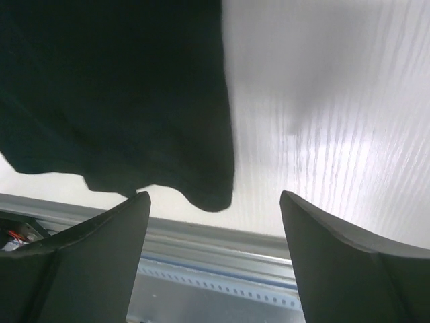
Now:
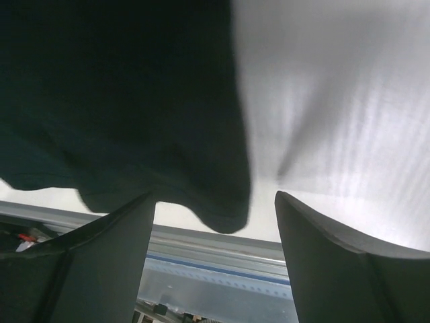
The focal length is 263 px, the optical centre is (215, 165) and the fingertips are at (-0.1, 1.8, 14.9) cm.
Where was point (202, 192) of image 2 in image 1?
[193, 169]
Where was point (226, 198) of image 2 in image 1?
[214, 176]
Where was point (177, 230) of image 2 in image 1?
[166, 223]
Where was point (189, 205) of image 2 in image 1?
[179, 187]
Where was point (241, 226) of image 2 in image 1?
[225, 206]
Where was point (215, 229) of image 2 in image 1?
[203, 209]
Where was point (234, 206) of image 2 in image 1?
[220, 184]
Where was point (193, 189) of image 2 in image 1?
[185, 167]
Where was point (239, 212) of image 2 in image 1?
[224, 190]
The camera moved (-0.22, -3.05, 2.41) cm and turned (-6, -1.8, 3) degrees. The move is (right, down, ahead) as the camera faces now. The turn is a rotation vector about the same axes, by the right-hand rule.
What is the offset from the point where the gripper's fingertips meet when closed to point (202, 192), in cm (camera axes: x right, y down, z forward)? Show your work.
Same point in image 1: (193, 169)
Lens distortion: small
Corrected for the turn = (193, 169) rotated by (6, 1.8, -3) degrees = (201, 142)
Shift in y = 142 - 192 = -50 px
Pixels from centre = 142 - 165 = -23 px
Depth = (focal length * move down - pixels from centre * move ahead) / shift = (263 * (-3.05) - (-23) * 2.41) / (-50) = (-802.15 - (-55.43)) / (-50) = -746.72 / (-50) = 14.9 cm
Right of the camera = (x - centre x) * depth / focal length = (202 - 215) * 14.9 / 263 = -0.7 cm
Down from the camera = (y - centre y) * depth / focal length = (192 - 165) * 14.9 / 263 = 1.5 cm
Offset = (right, down, depth) - fingertips = (-0.7, 1.5, 14.9) - (-0.1, 1.8, 14.9) = (-0.6, -0.3, 0.0) cm
If I closed now, would that point be between the fingertips? yes
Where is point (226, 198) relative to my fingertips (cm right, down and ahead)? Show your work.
Same point in image 1: (214, 176)
Lens distortion: small
Corrected for the turn = (214, 176) rotated by (6, 1.8, -3) degrees = (222, 148)
Shift in y = 148 - 198 = -50 px
Pixels from centre = 148 - 165 = -17 px
Depth = (focal length * move down - pixels from centre * move ahead) / shift = (263 * (-3.05) - (-17) * 2.41) / (-50) = (-802.15 - (-40.97)) / (-50) = -761.18 / (-50) = 15.2 cm
Right of the camera = (x - centre x) * depth / focal length = (226 - 215) * 15.2 / 263 = 0.6 cm
Down from the camera = (y - centre y) * depth / focal length = (198 - 165) * 15.2 / 263 = 1.9 cm
Offset = (right, down, depth) - fingertips = (0.6, 1.9, 15.2) - (-0.1, 1.8, 14.9) = (0.7, 0.1, 0.3) cm
If I closed now, would that point be between the fingertips? yes
